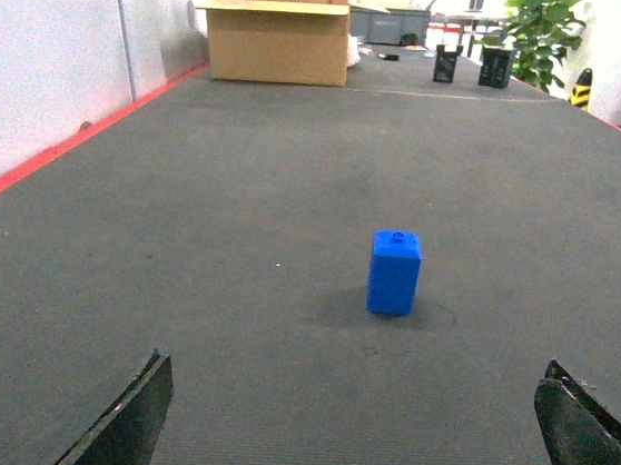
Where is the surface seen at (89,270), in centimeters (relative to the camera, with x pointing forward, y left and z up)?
(49.7, 24.3, -4.3)

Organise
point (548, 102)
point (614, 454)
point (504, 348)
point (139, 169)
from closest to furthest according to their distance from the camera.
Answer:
1. point (614, 454)
2. point (504, 348)
3. point (139, 169)
4. point (548, 102)

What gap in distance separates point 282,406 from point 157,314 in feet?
0.543

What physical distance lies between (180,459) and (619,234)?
637 millimetres

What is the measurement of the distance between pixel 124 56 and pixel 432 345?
1096 mm

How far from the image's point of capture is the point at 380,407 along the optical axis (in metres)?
0.342

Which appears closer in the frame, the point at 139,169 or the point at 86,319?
the point at 86,319

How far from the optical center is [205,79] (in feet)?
5.067

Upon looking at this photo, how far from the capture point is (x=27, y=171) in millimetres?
754

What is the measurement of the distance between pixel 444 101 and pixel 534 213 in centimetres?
80.9

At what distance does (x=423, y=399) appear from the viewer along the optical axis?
34.9 cm

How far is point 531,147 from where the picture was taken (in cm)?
99.2

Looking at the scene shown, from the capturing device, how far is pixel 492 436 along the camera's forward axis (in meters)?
0.321

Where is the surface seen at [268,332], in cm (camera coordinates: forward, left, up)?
(41.5, 3.9, -9.3)

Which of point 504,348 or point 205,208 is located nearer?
point 504,348

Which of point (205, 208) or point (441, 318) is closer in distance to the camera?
point (441, 318)

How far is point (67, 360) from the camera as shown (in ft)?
1.236

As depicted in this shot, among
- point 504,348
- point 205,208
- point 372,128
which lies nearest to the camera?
point 504,348

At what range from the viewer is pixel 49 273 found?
490 millimetres

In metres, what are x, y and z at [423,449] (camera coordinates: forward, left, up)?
(0.312, -0.081, -0.157)

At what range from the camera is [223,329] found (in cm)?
41.5

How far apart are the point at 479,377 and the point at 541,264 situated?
23.6 cm

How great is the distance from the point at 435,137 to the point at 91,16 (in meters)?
0.798
